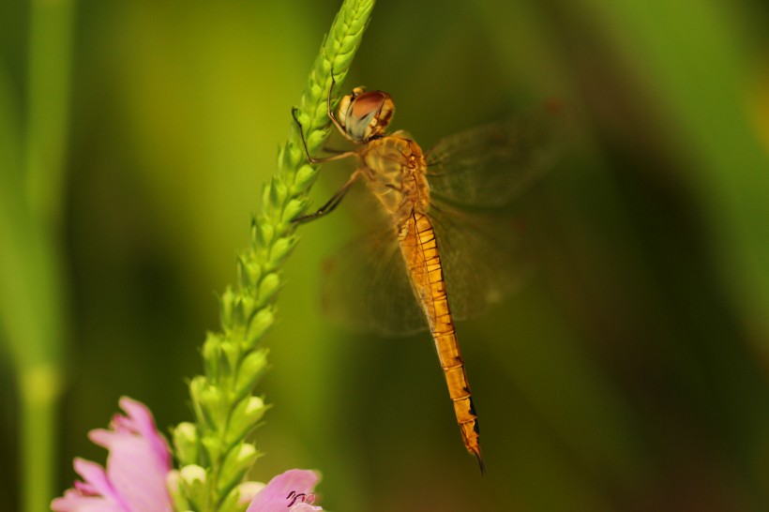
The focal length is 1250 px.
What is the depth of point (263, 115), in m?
0.172
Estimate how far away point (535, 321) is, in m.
0.204
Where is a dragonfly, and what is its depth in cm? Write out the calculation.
Location: (433, 227)
Endpoints: (385, 92), (481, 472)
Apparent size = sqrt((481 - 385)**2 + (472 - 92)**2) = 392 px
Physical size ~ 4.6 cm
Depth = focal length * physical size / apparent size = 1250 * 4.6 / 392 = 14.7 cm
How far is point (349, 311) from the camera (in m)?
0.148
